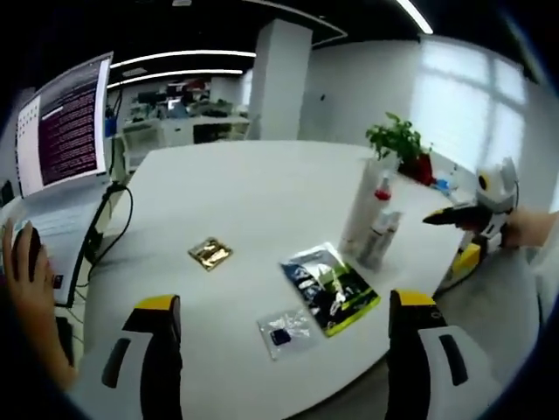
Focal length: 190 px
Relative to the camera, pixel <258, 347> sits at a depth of 19 centimetres.
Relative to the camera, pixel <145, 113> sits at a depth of 345 centimetres.
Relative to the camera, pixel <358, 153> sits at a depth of 124 centimetres.
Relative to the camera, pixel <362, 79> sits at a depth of 227 centimetres.
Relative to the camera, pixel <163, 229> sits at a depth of 34 centimetres.
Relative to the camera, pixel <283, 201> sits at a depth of 51 centimetres.
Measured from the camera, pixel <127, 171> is 141 centimetres away.
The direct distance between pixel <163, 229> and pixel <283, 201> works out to 32 centimetres.
